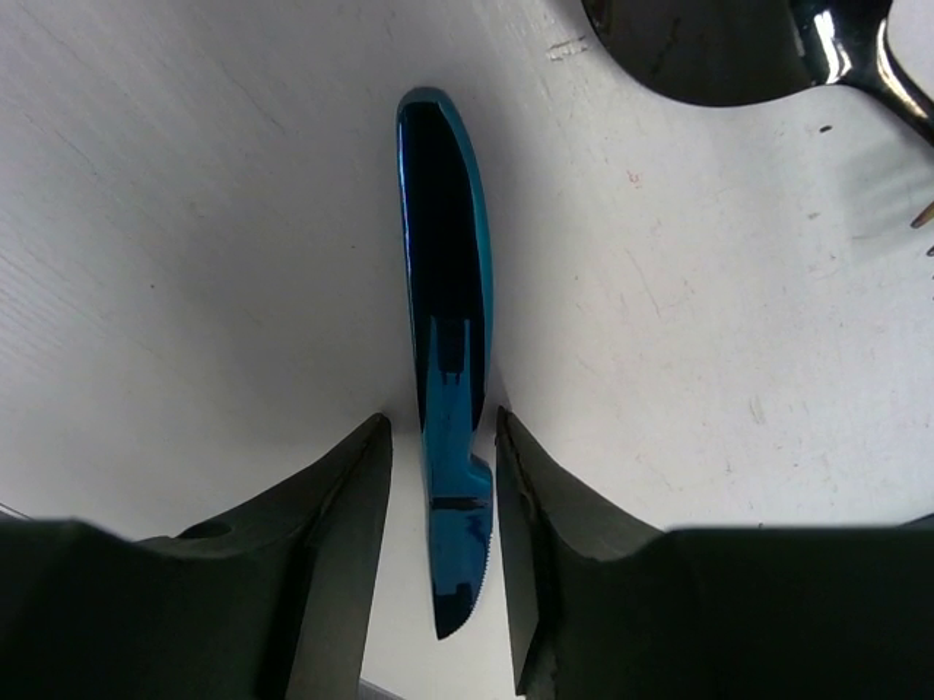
**how far is the black spoon at [698, 51] from the blue knife at [445, 229] in real life
[inches] Roughly is fine.**
Close to 2 inches.

**How far from the camera would you say the blue knife is? [inches] Roughly is fine.**
The blue knife sits about 4 inches away.

